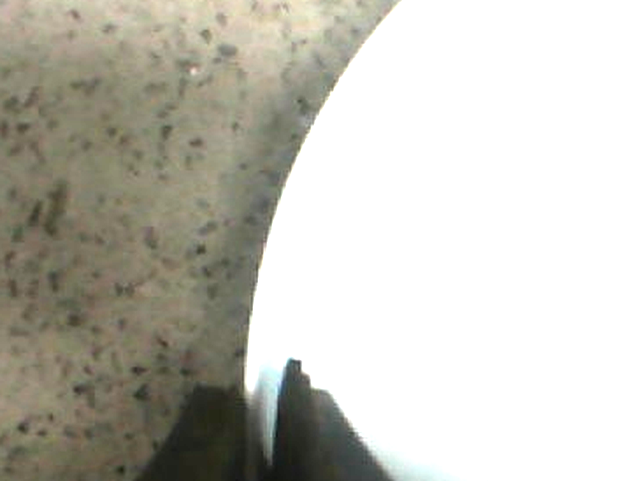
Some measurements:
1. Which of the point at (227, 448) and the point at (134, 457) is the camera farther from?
The point at (134, 457).
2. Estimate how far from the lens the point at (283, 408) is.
4.7 inches.
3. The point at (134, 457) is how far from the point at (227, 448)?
1.3 inches.
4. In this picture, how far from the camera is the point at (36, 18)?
5.5 inches.
